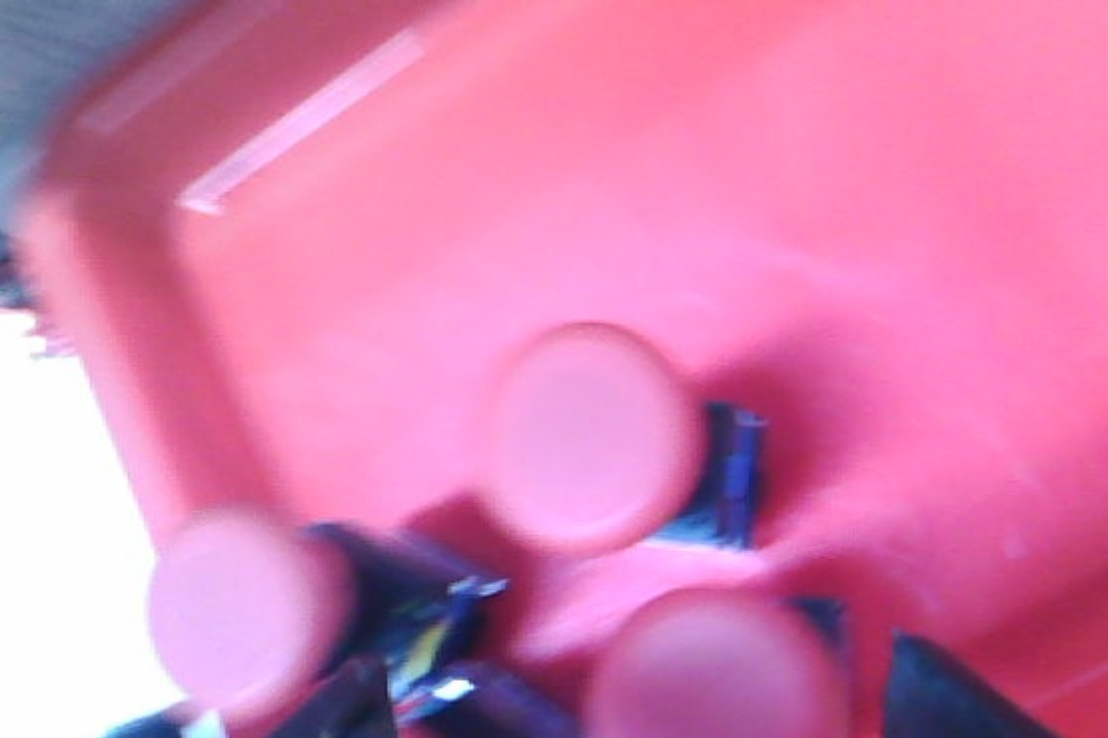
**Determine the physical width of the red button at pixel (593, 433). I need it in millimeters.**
Approx. 36 millimeters

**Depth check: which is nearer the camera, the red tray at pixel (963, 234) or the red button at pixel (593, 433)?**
The red button

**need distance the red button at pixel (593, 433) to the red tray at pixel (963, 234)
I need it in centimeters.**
Approx. 11.2 centimeters

